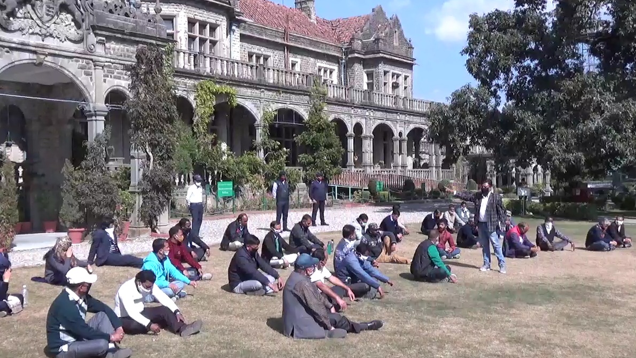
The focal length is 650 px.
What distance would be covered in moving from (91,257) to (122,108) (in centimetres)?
589

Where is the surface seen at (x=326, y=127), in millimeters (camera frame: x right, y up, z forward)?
(369, 2274, 29173)

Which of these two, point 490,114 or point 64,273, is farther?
point 490,114

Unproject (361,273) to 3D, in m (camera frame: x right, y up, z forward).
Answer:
(0.67, -1.45, 10.07)

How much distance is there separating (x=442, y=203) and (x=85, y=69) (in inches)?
762

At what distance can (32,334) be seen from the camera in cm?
801

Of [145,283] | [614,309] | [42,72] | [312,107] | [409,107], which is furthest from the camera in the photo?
[409,107]

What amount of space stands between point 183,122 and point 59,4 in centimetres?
892

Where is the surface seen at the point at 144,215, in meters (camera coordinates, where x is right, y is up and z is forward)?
(-4.39, -0.93, 16.55)

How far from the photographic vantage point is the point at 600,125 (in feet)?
70.7

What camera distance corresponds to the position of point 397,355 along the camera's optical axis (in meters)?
7.26

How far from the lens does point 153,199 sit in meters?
16.5

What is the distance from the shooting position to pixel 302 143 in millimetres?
28994

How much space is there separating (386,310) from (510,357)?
2.49 meters

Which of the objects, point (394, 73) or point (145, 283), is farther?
point (394, 73)

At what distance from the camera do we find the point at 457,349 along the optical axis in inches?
296

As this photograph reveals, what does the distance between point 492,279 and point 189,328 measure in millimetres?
6338

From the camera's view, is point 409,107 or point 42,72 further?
point 409,107

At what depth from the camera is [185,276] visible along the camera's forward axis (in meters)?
10.0

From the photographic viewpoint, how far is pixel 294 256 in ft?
42.6

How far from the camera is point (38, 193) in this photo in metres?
18.0

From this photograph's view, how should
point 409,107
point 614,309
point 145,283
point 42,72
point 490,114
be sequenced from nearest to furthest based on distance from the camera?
point 145,283 < point 614,309 < point 42,72 < point 490,114 < point 409,107

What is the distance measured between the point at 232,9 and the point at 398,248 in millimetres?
15838
